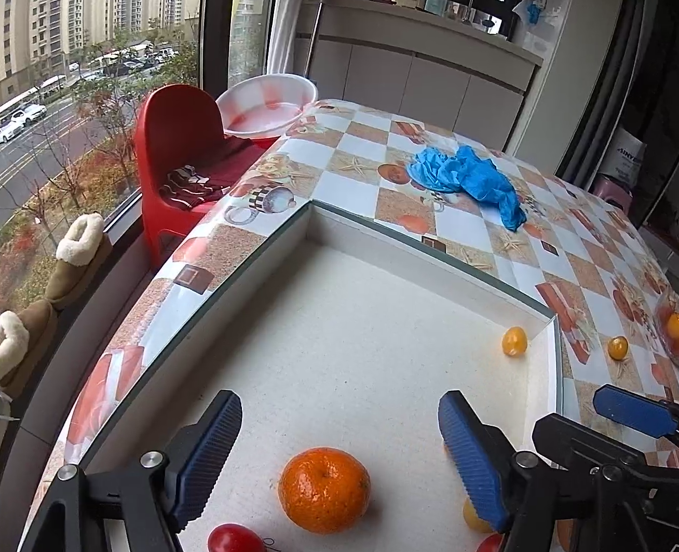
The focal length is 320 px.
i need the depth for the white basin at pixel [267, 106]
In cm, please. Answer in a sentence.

In this image, the depth of the white basin at pixel [267, 106] is roughly 116.5 cm.

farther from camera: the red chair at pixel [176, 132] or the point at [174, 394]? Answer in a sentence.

Comparing how far the red chair at pixel [176, 132] and the point at [174, 394] are from the camera, the farther is the red chair at pixel [176, 132].

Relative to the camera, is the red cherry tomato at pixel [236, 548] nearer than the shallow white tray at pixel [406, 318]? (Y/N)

Y

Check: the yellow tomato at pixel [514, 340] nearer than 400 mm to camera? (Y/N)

Y

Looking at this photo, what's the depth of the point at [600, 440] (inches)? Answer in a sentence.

The estimated depth of the point at [600, 440] from the camera is 3.1 in.

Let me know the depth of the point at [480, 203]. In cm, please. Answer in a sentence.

Looking through the camera, the point at [480, 203] is about 36.9 cm away.

